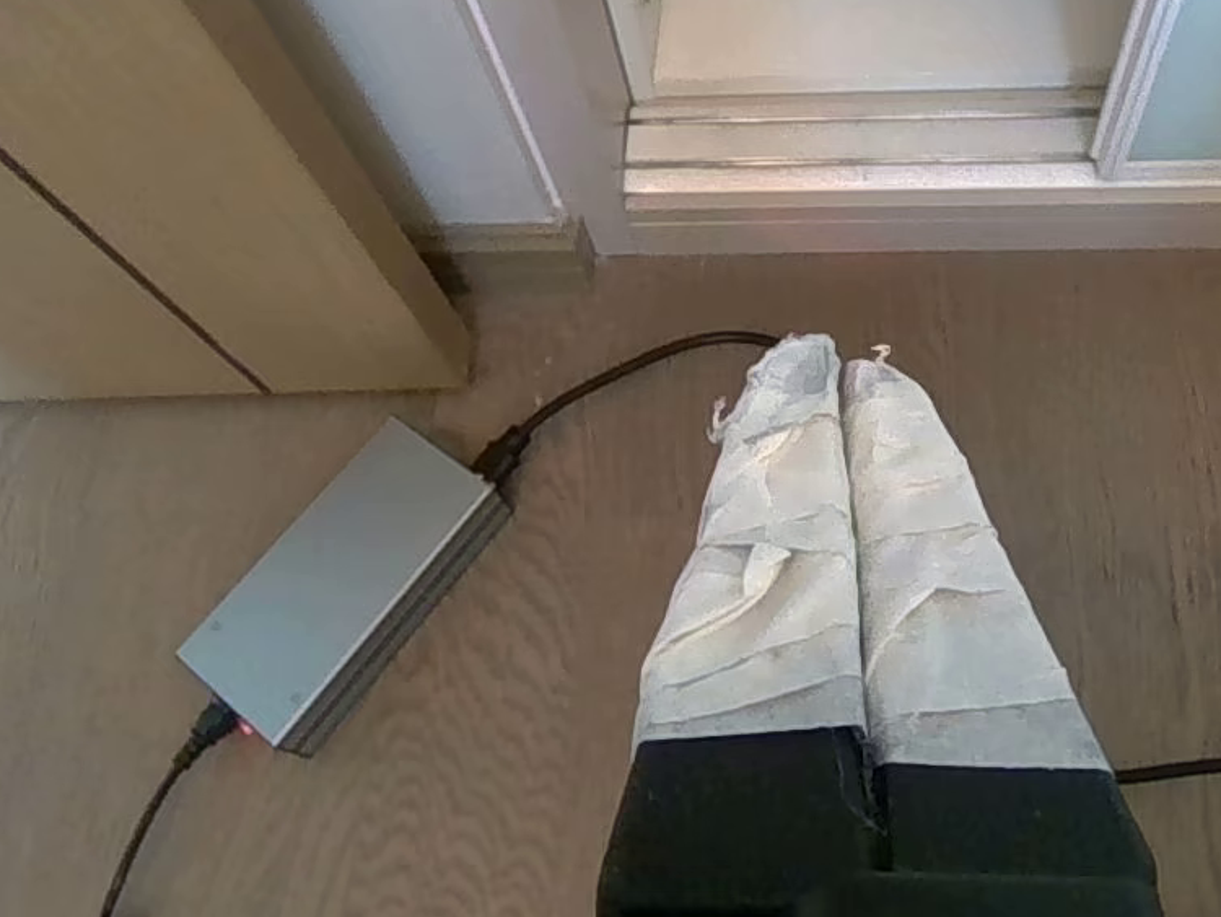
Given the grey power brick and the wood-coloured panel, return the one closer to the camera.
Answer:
The wood-coloured panel.
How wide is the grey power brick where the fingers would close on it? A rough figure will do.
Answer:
108 millimeters.
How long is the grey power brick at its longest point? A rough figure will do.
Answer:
207 millimeters.
